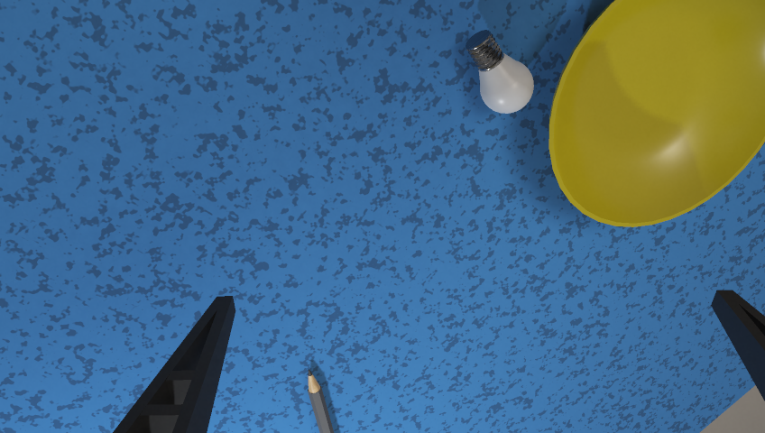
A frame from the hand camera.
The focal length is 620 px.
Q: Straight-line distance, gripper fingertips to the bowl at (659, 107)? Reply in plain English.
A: The distance from the fingertips to the bowl is 0.346 metres.
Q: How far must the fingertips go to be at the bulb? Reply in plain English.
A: The separation between the fingertips and the bulb measures 0.244 metres.
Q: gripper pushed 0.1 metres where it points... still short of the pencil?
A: yep
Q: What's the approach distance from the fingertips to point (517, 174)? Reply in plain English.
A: The forward distance from the fingertips along the approach axis to point (517, 174) is 0.263 metres.
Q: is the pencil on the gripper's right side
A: nope
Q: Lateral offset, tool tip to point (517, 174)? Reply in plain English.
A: Relative to the jaws, the side-to-side position of point (517, 174) is 0.073 metres to the right.
